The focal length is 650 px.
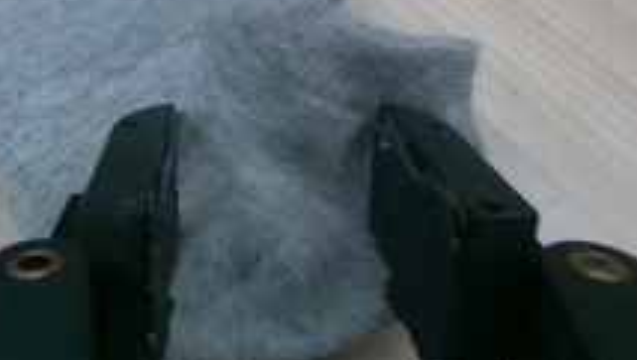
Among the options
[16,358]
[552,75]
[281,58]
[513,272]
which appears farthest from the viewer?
[552,75]

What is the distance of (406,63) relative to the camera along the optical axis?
3.58 inches

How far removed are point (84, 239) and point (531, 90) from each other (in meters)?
0.096

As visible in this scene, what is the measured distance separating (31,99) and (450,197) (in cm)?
7.0

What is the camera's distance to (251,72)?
9.6 cm

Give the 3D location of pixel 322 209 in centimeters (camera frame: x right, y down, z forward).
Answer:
(0.0, 0.4, 9.6)

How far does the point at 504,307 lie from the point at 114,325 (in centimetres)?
4.2

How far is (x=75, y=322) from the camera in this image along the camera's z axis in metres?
0.057

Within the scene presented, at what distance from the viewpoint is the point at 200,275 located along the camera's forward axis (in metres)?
0.094

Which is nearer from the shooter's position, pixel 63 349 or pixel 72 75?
pixel 63 349

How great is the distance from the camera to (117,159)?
76mm

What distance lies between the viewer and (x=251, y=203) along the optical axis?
0.314 ft

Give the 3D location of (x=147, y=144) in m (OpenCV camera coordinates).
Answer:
(-0.022, -0.004, 0.080)

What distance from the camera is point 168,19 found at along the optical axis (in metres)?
0.109

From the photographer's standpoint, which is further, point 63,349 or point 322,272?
point 322,272

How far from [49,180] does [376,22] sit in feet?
0.247

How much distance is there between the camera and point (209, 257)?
0.094m

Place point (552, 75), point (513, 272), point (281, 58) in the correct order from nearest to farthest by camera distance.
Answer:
1. point (513, 272)
2. point (281, 58)
3. point (552, 75)

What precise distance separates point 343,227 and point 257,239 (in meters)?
0.013

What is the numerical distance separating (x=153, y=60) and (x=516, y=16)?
3.06 inches

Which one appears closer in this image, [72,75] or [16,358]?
[16,358]

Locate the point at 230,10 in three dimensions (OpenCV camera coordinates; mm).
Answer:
(-13, -26, 97)

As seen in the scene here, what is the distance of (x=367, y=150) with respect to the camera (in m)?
0.097
